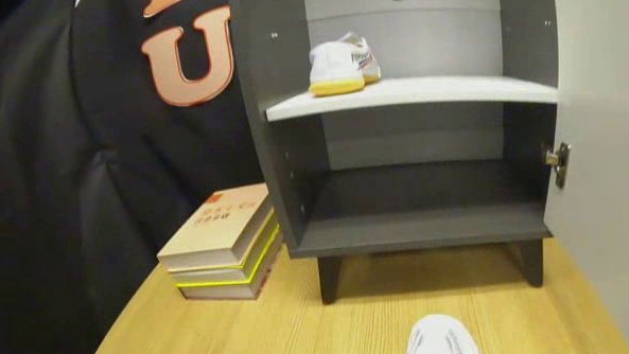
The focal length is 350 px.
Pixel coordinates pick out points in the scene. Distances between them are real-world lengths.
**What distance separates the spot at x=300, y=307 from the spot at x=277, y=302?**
4.3 cm.

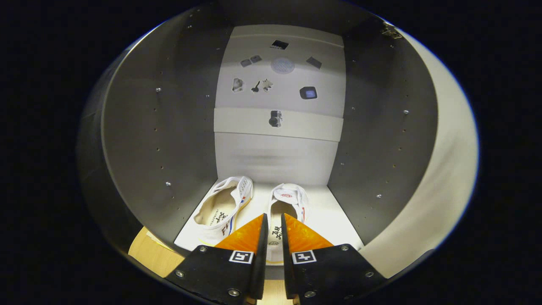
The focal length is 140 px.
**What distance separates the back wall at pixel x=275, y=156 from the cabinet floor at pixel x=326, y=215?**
20.6 cm.

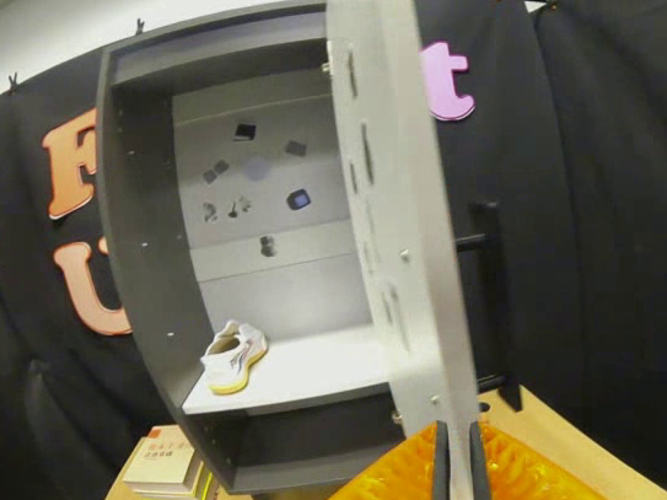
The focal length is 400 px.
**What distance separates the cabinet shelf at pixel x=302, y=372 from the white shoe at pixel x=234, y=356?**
10.5 cm.

